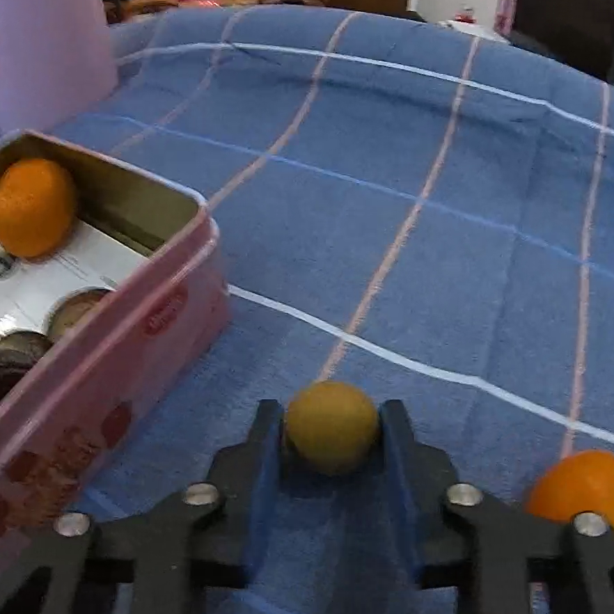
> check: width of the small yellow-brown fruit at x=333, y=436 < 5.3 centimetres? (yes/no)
yes
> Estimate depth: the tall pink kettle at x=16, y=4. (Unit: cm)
18.6
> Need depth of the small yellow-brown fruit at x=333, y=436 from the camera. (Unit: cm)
10.4
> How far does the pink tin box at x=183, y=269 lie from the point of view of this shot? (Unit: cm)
11.8
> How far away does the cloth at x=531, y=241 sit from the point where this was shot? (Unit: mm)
189
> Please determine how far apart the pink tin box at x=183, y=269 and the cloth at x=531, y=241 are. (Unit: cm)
15.9
